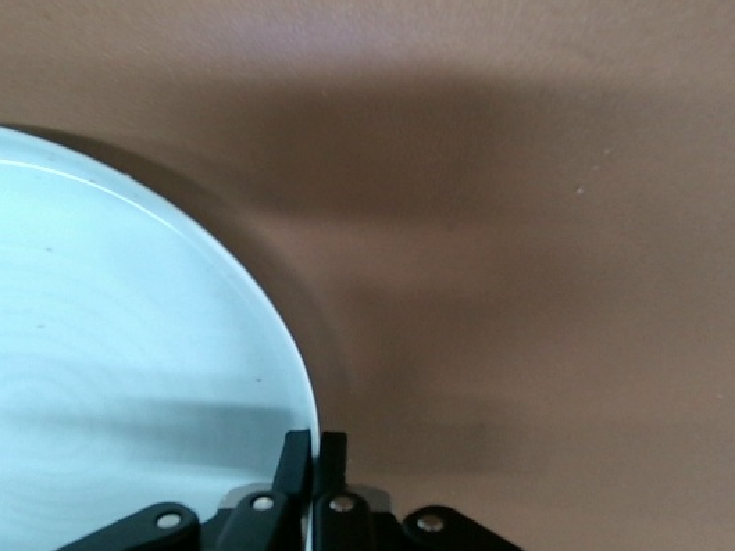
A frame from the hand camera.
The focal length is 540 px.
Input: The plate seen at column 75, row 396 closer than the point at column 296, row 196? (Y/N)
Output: N
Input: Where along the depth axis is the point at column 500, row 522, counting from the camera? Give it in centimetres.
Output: 18.2 cm
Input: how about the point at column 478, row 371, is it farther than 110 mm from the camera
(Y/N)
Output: Y
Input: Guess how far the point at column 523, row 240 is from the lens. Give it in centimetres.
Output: 14.2 cm
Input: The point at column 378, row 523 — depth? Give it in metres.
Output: 0.117 m
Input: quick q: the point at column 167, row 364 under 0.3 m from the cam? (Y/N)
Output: Y
